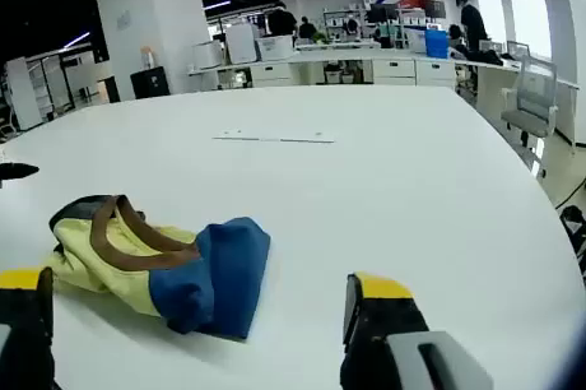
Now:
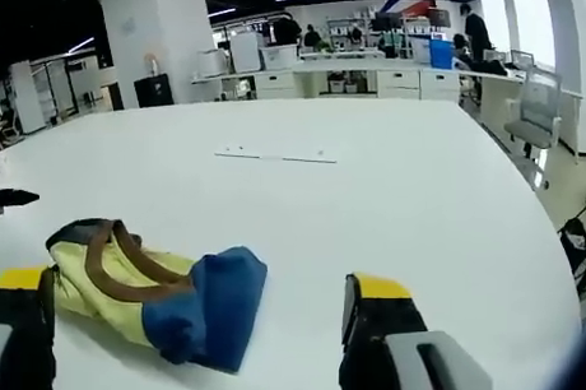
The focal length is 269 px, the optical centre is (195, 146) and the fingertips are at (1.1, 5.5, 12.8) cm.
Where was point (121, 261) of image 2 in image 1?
[126, 235]
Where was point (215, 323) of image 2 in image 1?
[223, 288]
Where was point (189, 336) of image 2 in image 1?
[197, 302]
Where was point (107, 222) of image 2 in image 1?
[111, 197]
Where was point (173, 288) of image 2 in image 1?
[179, 255]
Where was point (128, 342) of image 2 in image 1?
[134, 313]
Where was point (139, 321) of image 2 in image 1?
[146, 290]
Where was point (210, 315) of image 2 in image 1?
[217, 281]
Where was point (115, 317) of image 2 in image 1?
[121, 288]
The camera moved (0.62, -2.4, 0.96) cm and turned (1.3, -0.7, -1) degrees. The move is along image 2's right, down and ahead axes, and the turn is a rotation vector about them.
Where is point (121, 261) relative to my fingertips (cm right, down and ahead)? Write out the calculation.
Match in image 1: (126, 235)
Lens distortion: too large to triangulate
Estimated depth ≈ 26.6 cm
Right of the camera ≈ -8.0 cm
Down from the camera ≈ 12.5 cm
Offset = (right, down, depth) - fingertips = (-8.0, 12.5, 26.6) - (1.1, 5.5, 12.8) = (-9.1, 7.0, 13.8) cm
Between the fingers? no
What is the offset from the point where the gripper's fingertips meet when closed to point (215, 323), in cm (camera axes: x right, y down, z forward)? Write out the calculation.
Match in image 1: (223, 288)
Lens distortion: too large to triangulate
Estimated depth ≈ 20.4 cm
Right of the camera ≈ 1.8 cm
Down from the camera ≈ 15.8 cm
Offset = (right, down, depth) - fingertips = (1.8, 15.8, 20.4) - (1.1, 5.5, 12.8) = (0.7, 10.3, 7.6) cm
Between the fingers? no
